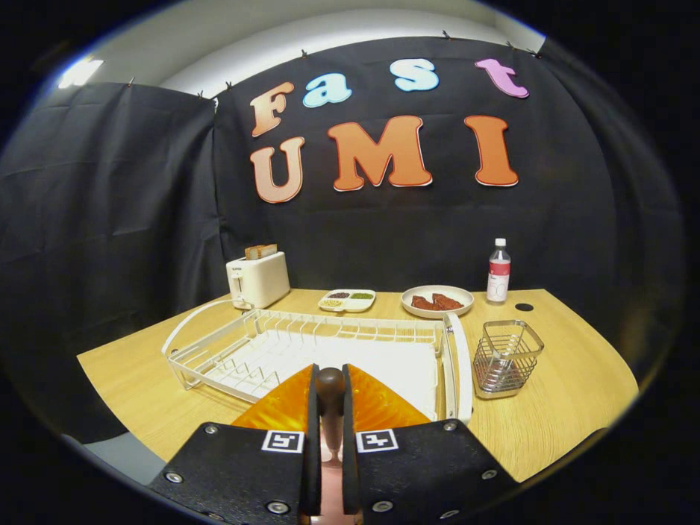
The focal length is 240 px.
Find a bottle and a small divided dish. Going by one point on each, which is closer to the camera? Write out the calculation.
Bottle: pixel (498, 265), depth: about 49.1 cm
Small divided dish: pixel (346, 300), depth: about 67.8 cm
Compare the depths: 49.1 < 67.8
Answer: bottle
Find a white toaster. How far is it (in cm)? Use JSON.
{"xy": [257, 276], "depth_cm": 63.6}
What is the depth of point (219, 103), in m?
0.977
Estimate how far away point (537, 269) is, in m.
0.578
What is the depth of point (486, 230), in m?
0.635
